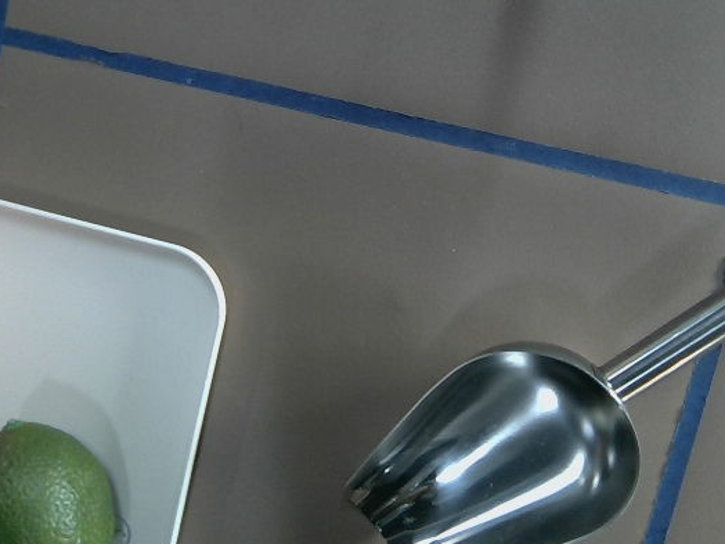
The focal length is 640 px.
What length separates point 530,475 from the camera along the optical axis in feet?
0.978

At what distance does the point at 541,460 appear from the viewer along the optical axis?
296mm

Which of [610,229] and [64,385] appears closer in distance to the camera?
[610,229]

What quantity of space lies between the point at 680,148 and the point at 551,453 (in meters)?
0.158

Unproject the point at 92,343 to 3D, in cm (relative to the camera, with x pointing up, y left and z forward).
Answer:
(-3.9, 14.8, 36.1)

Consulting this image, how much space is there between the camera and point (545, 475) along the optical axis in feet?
0.972

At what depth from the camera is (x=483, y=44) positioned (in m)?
0.311

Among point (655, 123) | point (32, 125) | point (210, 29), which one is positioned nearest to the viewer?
point (655, 123)

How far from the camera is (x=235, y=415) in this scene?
354mm

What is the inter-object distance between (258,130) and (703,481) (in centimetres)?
28.8

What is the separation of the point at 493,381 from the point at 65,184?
251 mm

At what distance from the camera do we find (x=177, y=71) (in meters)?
0.339

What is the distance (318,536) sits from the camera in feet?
1.161

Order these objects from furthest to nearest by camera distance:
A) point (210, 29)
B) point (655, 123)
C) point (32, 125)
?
point (32, 125)
point (210, 29)
point (655, 123)

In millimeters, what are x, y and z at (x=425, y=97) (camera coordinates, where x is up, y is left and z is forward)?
(88, -32, 318)

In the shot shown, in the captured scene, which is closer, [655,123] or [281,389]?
[655,123]

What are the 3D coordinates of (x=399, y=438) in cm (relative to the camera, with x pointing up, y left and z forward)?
(-8.0, -1.8, 31.0)

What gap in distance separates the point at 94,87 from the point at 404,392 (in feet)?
0.761

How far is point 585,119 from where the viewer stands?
30.6cm

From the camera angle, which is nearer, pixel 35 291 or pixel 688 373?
pixel 688 373

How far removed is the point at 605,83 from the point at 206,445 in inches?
11.07

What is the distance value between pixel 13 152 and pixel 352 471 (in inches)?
10.01

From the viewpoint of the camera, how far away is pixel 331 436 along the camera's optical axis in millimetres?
347
